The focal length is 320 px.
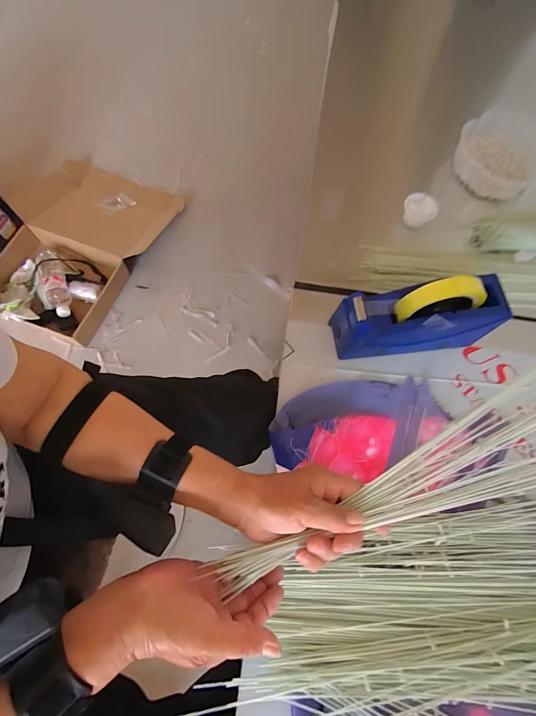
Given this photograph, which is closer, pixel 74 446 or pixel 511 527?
pixel 74 446

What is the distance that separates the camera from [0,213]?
0.943 m

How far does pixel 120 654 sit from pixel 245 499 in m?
0.131

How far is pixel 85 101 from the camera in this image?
108.1cm

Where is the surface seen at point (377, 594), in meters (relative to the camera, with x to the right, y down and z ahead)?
(0.124, 0.268, 0.362)

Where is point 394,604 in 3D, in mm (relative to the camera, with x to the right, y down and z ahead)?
(142, 277, 360)

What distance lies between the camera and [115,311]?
0.964m

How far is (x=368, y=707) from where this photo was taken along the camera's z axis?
323 millimetres

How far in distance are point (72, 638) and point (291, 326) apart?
0.404 metres

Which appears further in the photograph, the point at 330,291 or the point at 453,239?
the point at 453,239

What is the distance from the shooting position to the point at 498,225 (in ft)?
1.725

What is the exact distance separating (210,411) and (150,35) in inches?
36.79

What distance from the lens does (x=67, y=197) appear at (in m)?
1.135

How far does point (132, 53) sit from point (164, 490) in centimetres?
113.5

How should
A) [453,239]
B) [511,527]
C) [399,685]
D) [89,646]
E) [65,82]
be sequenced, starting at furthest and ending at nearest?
[65,82]
[453,239]
[511,527]
[399,685]
[89,646]

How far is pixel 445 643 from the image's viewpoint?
345 millimetres

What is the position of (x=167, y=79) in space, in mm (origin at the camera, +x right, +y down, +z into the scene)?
(-274, -757, 898)

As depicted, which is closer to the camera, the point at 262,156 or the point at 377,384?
the point at 377,384

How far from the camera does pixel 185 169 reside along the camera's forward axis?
1133mm

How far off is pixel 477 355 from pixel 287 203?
3.071 ft

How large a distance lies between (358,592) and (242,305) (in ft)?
2.578

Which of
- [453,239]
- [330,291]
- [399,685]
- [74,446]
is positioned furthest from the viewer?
[453,239]

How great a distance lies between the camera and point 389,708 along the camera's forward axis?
0.326 metres
